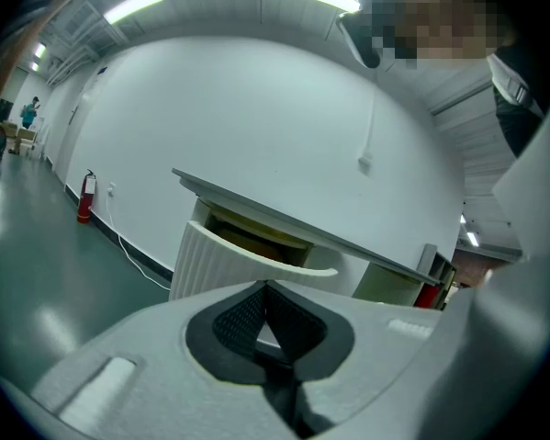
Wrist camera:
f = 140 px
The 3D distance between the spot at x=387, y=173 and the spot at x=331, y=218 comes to 64.4 centimetres.
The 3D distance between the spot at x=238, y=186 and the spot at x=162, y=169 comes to 58.1 centimetres.
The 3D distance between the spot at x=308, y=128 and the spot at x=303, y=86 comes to 38.9 centimetres.
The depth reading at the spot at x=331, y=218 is 90.2 centimetres.
